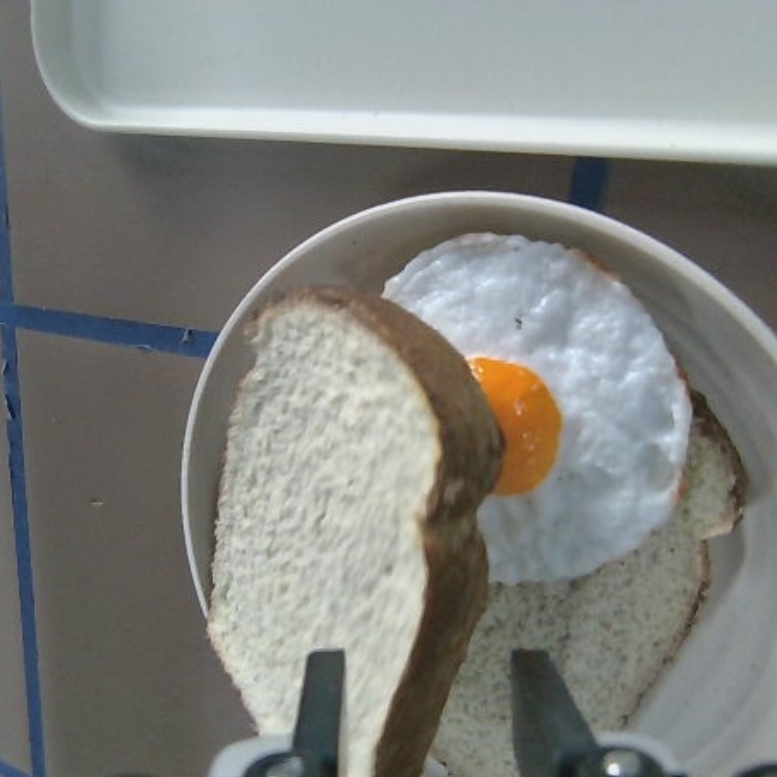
Is the bread located at (362, 455) less than 7 centimeters away from the gripper tips or not? Return a boolean. True
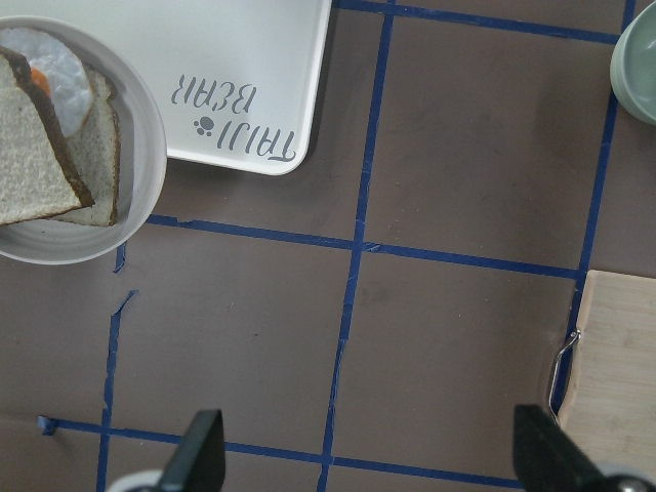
Is the bread located at (94, 148) less than 20 centimeters away from the gripper tips or not? Return a boolean. False
